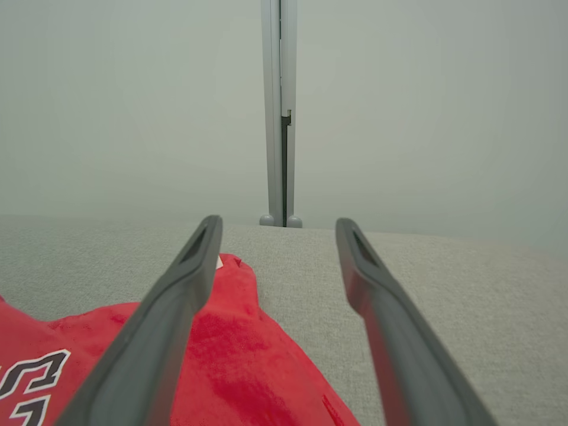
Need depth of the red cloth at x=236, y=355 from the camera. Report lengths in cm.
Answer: 20.3 centimetres
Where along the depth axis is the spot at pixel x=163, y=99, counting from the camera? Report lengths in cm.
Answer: 65.1 centimetres
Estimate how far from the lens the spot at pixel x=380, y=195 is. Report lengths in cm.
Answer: 67.3 centimetres
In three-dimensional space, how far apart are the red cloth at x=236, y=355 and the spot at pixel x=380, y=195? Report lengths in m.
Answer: 0.555 metres
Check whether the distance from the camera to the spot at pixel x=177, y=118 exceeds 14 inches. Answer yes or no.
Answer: yes
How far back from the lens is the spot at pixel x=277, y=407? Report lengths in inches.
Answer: 6.8 inches
